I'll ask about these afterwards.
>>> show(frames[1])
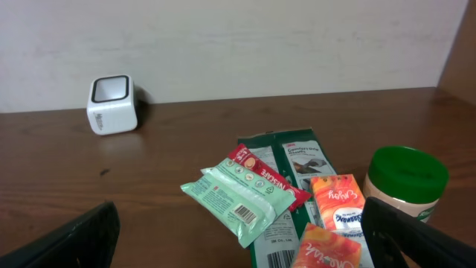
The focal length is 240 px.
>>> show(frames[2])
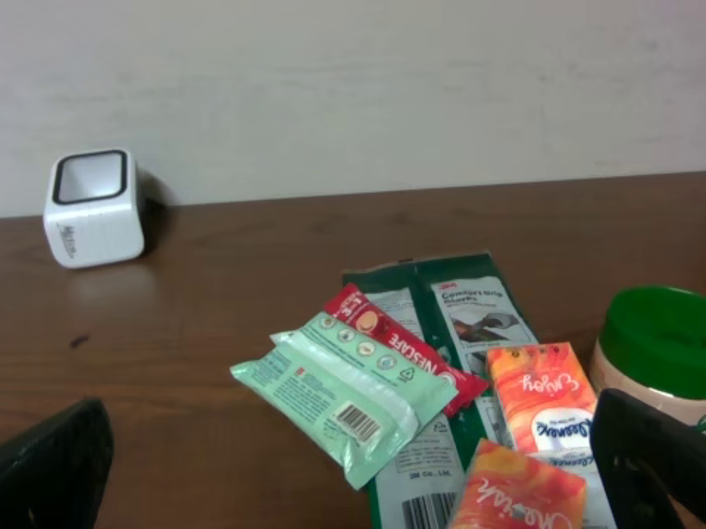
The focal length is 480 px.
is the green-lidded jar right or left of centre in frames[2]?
right
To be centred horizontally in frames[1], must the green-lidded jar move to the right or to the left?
left
